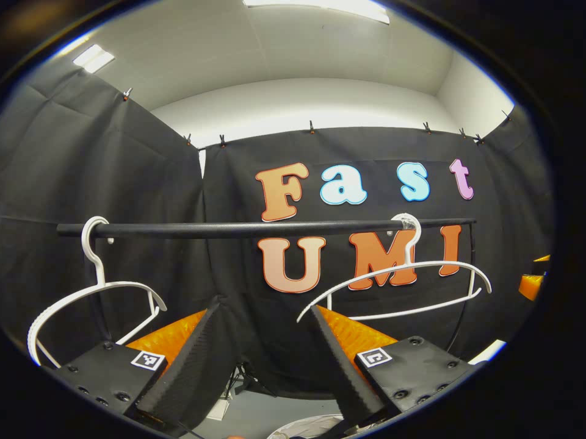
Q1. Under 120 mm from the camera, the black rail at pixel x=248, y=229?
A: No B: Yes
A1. A

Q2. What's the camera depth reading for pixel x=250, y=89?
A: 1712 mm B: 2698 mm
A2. A

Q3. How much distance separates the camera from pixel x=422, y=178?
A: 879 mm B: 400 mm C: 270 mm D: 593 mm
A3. A

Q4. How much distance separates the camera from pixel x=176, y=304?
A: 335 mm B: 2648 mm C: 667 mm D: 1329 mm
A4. C

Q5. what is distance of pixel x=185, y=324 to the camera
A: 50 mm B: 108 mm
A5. B

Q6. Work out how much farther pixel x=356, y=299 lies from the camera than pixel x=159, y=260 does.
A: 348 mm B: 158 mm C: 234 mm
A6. B

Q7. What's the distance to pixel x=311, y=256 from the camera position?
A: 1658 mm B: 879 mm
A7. B

